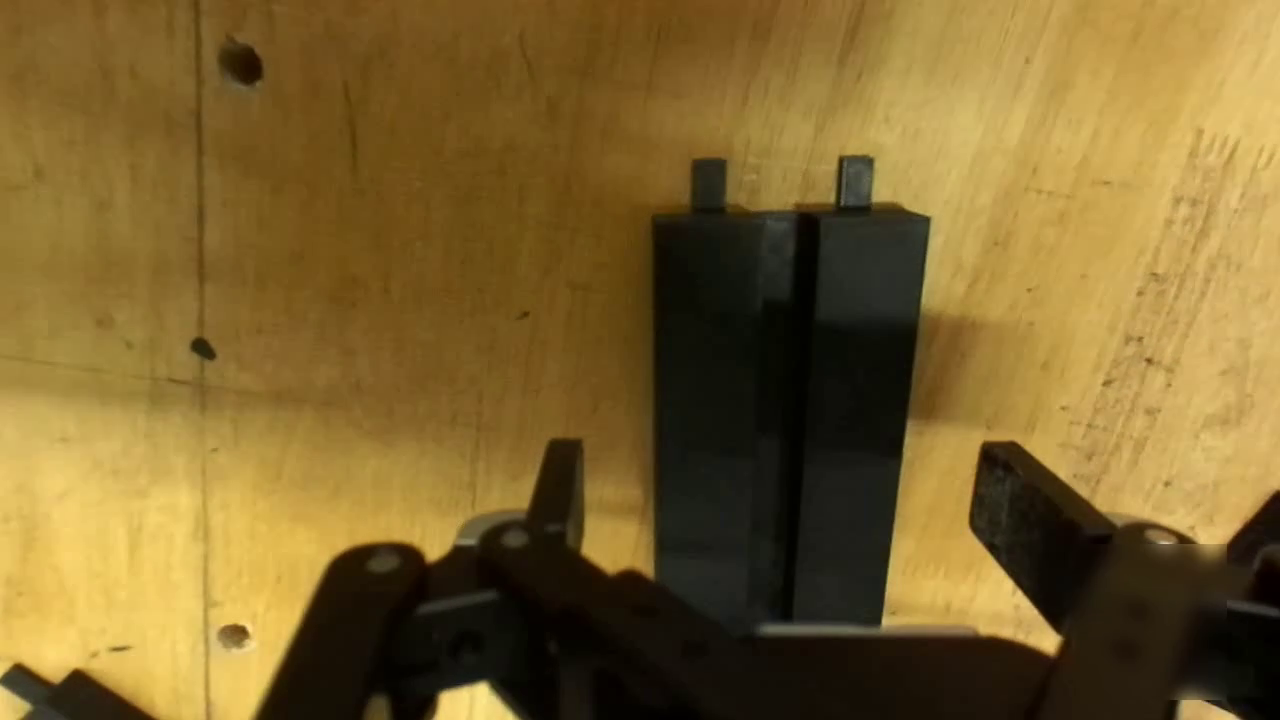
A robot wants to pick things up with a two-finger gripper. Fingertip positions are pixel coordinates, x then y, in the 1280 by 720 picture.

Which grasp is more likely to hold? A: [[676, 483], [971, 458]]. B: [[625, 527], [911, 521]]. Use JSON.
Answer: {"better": "B", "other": "finger_hits_object"}

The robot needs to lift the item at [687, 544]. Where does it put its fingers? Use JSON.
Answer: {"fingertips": [[623, 445], [926, 413]]}

